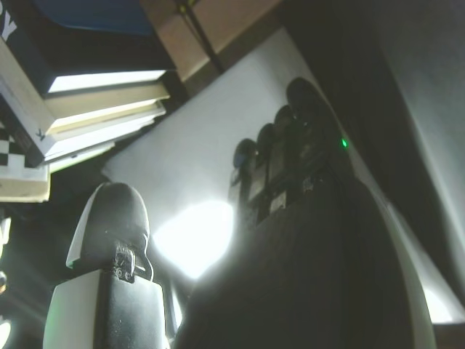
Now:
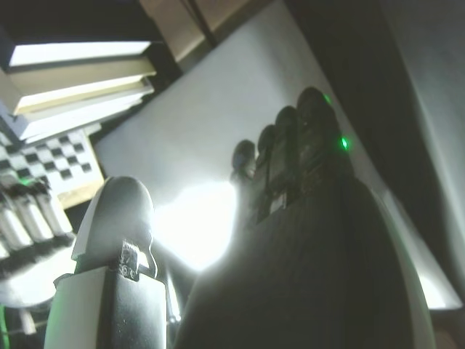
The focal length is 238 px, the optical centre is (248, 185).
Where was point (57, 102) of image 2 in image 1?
[82, 124]
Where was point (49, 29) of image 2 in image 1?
[81, 61]
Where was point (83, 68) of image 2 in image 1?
[107, 94]
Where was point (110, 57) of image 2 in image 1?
[130, 83]
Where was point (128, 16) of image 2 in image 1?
[147, 47]
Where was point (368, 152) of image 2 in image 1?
[368, 167]
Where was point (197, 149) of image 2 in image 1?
[205, 165]
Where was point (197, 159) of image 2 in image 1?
[204, 175]
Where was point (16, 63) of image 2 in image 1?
[53, 90]
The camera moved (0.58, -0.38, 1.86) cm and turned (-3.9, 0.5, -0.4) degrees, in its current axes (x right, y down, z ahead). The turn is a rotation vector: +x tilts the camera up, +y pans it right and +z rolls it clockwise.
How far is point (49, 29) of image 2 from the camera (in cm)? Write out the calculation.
Match in image 1: (81, 61)
Lens distortion: too large to triangulate
Estimated depth ≈ 17.1 cm
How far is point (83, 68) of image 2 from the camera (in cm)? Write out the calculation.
Match in image 1: (107, 94)
Lens distortion: small
Without the rotation = (107, 94) rotated by (3.9, -0.5, 0.4) degrees = (101, 73)
Shift in x = 101 - 83 = 18 px
Pixels from centre = 101 - 248 = -147 px
Depth = (focal length · move right - pixels from centre · move ahead) / shift = (238 · 0.58 - (-147) · 1.86) / 18 = (138.04 - (-273.42)) / 18 = 411.46 / 18 = 22.9 cm
